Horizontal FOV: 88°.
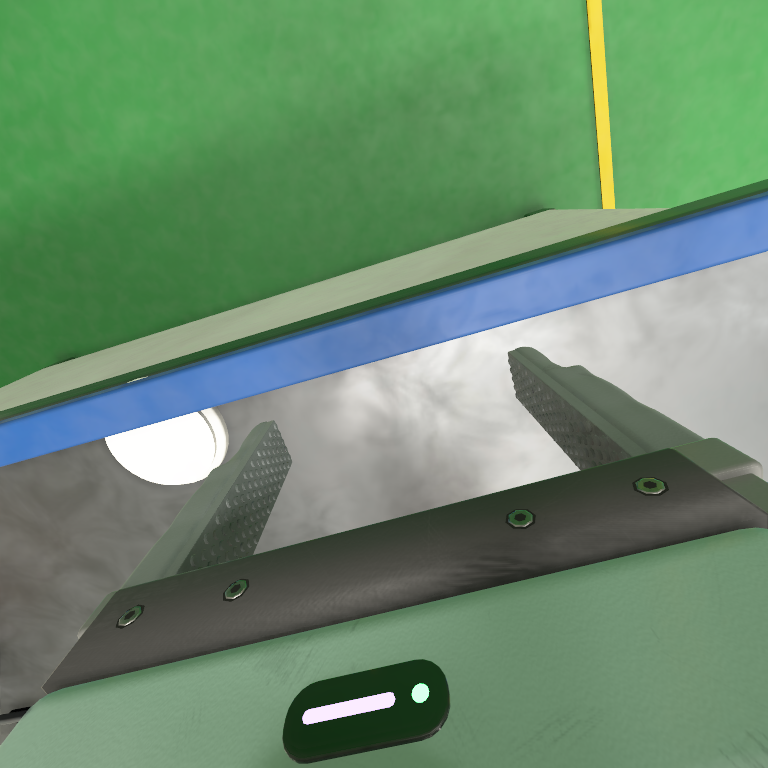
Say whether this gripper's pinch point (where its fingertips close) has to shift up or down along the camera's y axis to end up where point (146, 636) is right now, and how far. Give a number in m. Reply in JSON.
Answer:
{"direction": "down", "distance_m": 0.030}

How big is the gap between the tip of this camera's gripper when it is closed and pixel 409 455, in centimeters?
16.0

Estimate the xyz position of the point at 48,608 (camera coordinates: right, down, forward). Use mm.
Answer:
(-356, 238, 420)

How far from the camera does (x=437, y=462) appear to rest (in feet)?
1.114

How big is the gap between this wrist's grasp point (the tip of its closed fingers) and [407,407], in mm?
134

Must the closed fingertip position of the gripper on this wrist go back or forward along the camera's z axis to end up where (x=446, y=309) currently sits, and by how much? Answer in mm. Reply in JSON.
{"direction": "forward", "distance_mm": 83}

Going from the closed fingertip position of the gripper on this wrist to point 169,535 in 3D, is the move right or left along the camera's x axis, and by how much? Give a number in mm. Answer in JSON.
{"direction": "left", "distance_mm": 67}

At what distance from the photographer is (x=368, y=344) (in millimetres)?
279

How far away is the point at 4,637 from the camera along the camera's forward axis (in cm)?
44.0

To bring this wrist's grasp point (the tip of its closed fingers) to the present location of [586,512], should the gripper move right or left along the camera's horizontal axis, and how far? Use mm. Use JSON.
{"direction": "right", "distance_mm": 26}

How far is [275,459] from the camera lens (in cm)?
17.5

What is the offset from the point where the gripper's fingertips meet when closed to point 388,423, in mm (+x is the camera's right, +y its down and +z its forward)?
(-1, 21, 140)

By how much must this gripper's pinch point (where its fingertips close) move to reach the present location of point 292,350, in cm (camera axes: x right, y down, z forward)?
(-7.0, -3.6, 9.7)

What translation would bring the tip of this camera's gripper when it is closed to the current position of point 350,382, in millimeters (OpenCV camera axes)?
(-31, -13, 125)

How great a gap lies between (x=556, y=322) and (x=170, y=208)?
3.626 feet

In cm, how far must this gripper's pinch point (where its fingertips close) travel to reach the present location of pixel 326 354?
11.3

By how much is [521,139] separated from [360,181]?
40.8 cm

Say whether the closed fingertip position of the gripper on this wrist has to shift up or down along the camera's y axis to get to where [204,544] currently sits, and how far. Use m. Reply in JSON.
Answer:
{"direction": "down", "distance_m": 0.034}

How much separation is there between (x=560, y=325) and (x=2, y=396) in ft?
3.648

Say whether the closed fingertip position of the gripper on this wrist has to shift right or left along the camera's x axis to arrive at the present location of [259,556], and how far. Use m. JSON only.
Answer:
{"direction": "left", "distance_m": 0.029}
